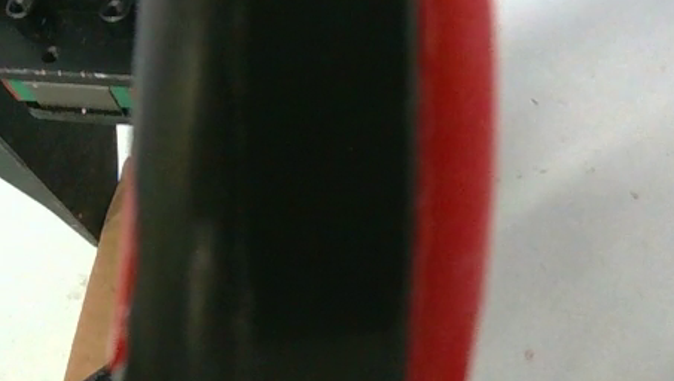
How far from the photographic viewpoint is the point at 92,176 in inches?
7.33

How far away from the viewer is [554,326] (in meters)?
0.347

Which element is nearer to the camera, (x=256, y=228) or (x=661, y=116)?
(x=256, y=228)

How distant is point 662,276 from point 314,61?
38.9 cm

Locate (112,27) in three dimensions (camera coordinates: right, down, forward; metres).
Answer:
(-0.042, -0.030, 0.116)

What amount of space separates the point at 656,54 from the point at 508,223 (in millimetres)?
205

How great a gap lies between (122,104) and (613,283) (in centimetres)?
32.1

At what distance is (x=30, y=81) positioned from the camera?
0.393 ft

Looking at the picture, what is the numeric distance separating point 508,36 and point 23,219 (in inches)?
13.34

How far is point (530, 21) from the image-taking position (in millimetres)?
478

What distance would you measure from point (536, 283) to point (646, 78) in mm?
199

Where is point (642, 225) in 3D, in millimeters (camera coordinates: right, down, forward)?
(176, 21, 398)

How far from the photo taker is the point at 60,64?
0.117 metres

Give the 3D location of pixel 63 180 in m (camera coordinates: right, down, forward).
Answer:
(-0.077, -0.003, 0.172)

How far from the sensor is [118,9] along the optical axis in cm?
11.7

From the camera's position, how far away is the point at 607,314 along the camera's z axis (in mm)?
359

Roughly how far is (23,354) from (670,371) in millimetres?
323

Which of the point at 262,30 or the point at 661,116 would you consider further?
the point at 661,116

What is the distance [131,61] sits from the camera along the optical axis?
0.116 metres

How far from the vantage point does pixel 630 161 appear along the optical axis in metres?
0.424
